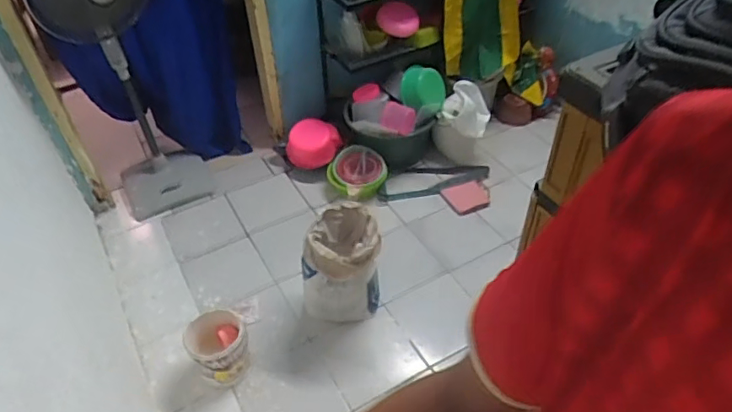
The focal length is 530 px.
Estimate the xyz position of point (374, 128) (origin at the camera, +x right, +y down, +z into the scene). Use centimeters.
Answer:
(3.9, -33.9, 232.9)

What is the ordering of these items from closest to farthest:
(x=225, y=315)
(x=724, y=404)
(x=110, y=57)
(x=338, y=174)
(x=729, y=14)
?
(x=724, y=404) → (x=729, y=14) → (x=225, y=315) → (x=110, y=57) → (x=338, y=174)

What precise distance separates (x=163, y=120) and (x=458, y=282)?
4.901 ft

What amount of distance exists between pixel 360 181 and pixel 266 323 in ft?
2.67

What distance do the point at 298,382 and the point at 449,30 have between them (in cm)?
178.1

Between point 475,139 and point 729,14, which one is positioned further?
point 475,139

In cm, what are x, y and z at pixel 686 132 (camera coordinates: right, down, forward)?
(14.2, -3.3, 23.5)

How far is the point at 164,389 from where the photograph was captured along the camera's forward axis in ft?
5.62

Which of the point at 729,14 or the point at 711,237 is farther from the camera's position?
the point at 729,14

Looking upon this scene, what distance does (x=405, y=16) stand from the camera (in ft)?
7.57

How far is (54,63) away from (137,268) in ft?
2.78

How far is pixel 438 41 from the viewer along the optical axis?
102.06 inches

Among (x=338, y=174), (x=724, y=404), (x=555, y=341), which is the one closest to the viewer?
(x=724, y=404)

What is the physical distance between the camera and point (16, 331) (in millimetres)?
1670

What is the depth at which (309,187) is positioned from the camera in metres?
2.38

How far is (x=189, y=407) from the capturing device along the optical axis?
1.70 meters

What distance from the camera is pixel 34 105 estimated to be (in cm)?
183.1

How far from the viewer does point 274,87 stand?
2347mm

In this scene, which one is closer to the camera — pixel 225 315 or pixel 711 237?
pixel 711 237

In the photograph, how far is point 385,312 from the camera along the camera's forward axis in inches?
76.45

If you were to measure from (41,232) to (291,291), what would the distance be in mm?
892

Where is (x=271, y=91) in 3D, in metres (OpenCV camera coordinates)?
(-0.421, -0.511, 2.375)

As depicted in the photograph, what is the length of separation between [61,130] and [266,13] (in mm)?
897
